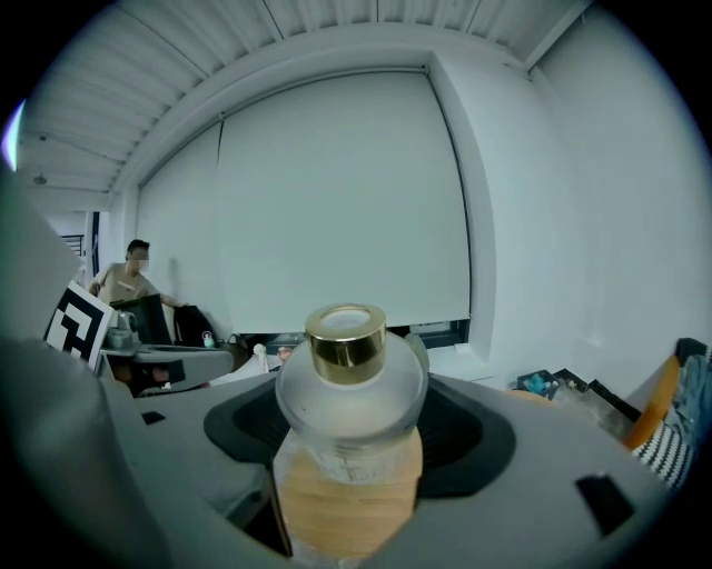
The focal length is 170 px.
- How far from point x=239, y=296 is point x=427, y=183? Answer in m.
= 1.48
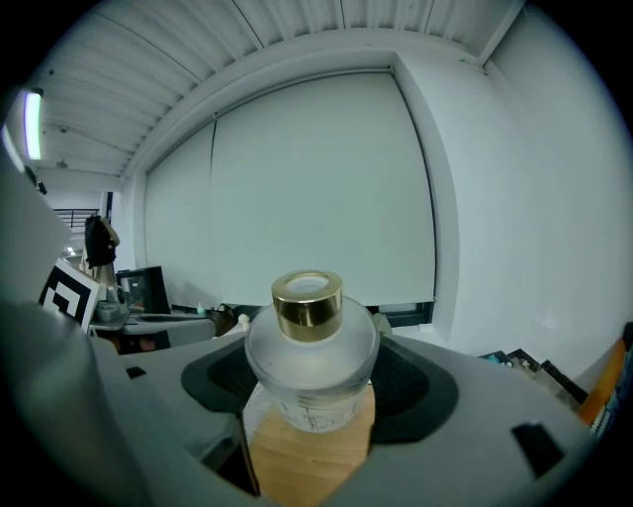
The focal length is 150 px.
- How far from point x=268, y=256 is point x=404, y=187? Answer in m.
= 1.06
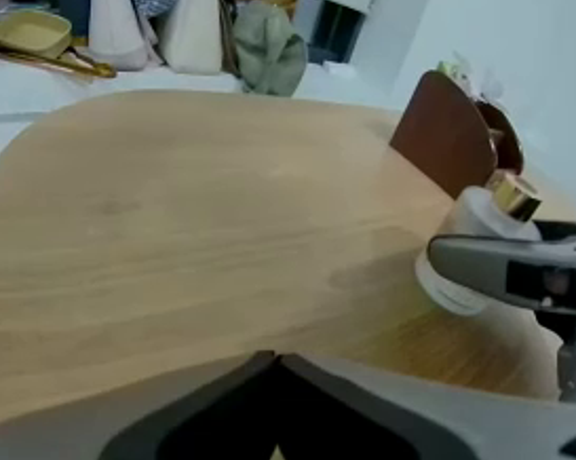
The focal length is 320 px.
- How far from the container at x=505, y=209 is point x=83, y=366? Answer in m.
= 0.26
